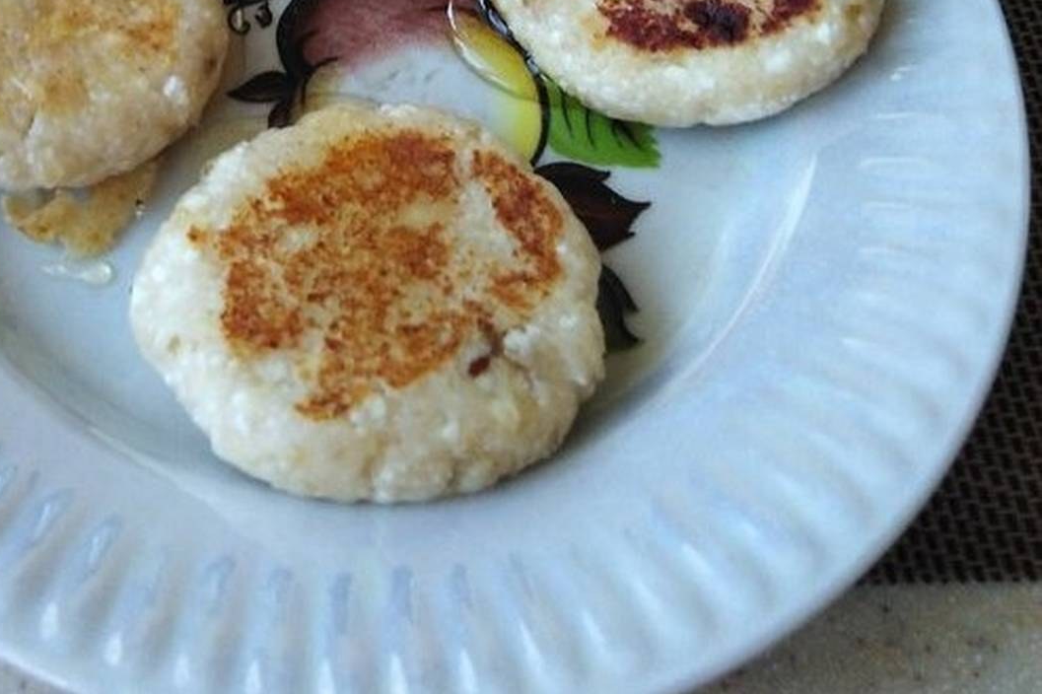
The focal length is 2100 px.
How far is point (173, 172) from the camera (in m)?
0.350
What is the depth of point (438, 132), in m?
0.335
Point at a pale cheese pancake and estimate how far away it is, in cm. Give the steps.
Pixel: (376, 308)
Edge pixels: (136, 285), (598, 330)
Span in pixels = √((598 - 136)² + (330 - 285)²) = 464 px
Actual span ≈ 7.0 cm
Distance = focal length × actual span / span in pixels = 2100 × 7.0 / 464 = 31.7 cm
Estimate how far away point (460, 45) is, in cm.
36.3
